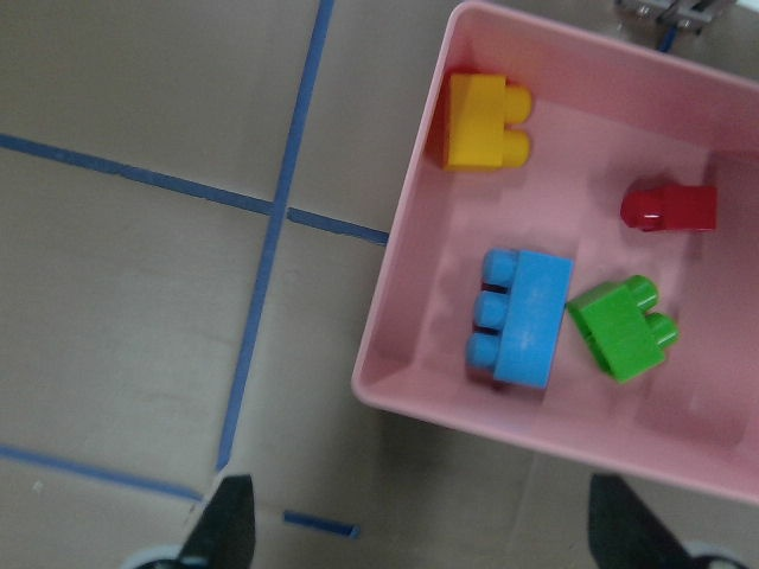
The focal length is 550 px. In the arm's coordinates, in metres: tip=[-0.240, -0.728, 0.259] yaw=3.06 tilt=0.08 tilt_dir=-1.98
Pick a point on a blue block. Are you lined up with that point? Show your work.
Blue block: pixel (517, 317)
Spot straight below the gripper: (393, 349)
Gap right in the image ≈ 0.088 m
Gap up in the image ≈ 0.025 m
Image right, in the arm's axes = (cos(yaw), sin(yaw)) = (cos(3.06), sin(3.06)) = (-0.997, 0.082)
Image up, in the arm's axes = (-sin(yaw), cos(yaw)) = (-0.082, -0.997)
Move = gap right × image right + gap up × image up = 0.088 × (-0.997, 0.082) + 0.025 × (-0.082, -0.997) = (-0.090, -0.018) m
Target = tip + move = (-0.240, -0.728) + (-0.090, -0.018) = (-0.330, -0.746) m
Distance to move = √((-0.090)² + (-0.018)²) = 0.092 m
Lined up (within 0.02 m)? 0.092 ≥ 0.02, so no
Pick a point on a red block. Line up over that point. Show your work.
Red block: pixel (668, 208)
Spot straight below the gripper: (393, 349)
Gap right in the image ≈ 0.194 m
Gap up in the image ≈ 0.099 m
Image right, in the arm's axes = (cos(yaw), sin(yaw)) = (cos(3.06), sin(3.06)) = (-0.997, 0.082)
Image up, in the arm's axes = (-sin(yaw), cos(yaw)) = (-0.082, -0.997)
Move = gap right × image right + gap up × image up = 0.194 × (-0.997, 0.082) + 0.099 × (-0.082, -0.997) = (-0.202, -0.083) m
Target = tip + move = (-0.240, -0.728) + (-0.202, -0.083) = (-0.442, -0.811) m
Distance to move = √((-0.202)² + (-0.083)²) = 0.218 m
Lined up before the move (within 0.02 m)? 0.218 ≥ 0.02, so no
